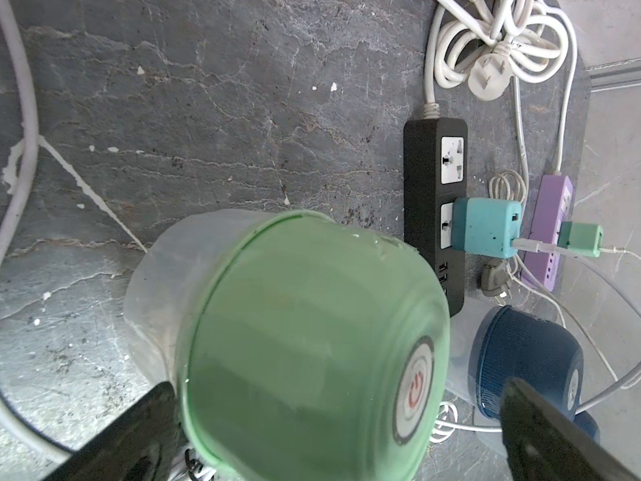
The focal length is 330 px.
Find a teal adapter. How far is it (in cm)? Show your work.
Position in the image: (488, 220)
Edges: (483, 254), (488, 198)
Size in the image = √((488 - 483)² + (254 - 198)²) = 56 px
Real size ≈ 4.1 cm
Depth = focal length × real size / size in the image = 330 × 4.1 / 56 = 24.2 cm
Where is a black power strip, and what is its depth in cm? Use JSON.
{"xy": [430, 155], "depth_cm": 25.2}
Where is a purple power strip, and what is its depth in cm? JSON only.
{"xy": [556, 189], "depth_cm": 47.7}
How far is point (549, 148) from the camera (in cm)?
51.1
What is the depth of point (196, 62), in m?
0.158
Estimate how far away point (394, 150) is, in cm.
26.2
